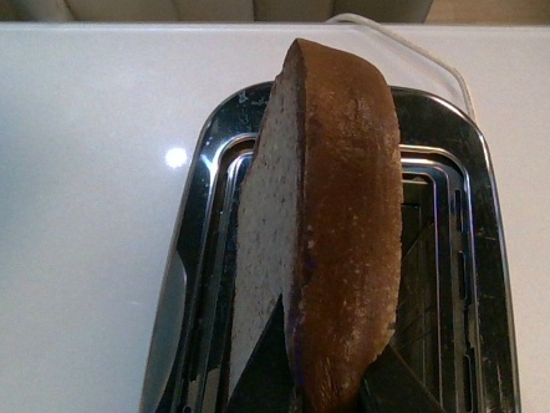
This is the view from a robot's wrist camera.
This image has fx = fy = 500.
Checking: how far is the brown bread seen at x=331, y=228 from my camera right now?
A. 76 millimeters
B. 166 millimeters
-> A
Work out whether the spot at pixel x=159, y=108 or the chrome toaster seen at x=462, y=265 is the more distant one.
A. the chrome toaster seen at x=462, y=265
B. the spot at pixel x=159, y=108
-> B
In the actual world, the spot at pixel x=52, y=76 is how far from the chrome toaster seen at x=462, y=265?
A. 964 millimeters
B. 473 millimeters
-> B
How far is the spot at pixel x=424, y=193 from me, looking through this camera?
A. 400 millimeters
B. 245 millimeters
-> B
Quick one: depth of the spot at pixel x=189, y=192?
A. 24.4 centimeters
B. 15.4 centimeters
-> A
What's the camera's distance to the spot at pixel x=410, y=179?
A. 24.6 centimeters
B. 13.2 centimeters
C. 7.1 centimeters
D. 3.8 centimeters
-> A
